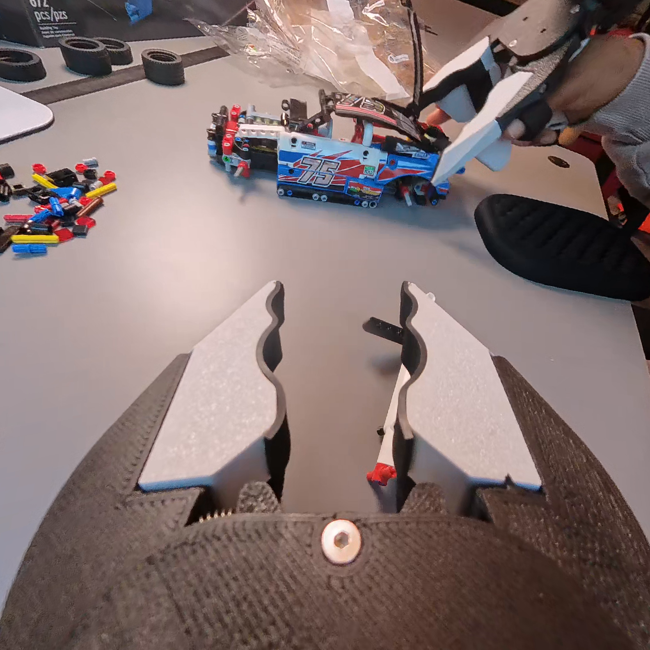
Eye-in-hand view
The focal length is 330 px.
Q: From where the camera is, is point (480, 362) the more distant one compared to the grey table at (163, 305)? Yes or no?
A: no
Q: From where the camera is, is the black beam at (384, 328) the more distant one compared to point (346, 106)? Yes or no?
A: no
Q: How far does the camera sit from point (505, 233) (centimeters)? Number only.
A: 30.4
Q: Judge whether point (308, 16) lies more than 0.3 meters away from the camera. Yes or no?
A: yes
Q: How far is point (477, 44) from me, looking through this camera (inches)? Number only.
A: 11.4
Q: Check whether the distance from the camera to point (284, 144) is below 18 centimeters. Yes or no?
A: no
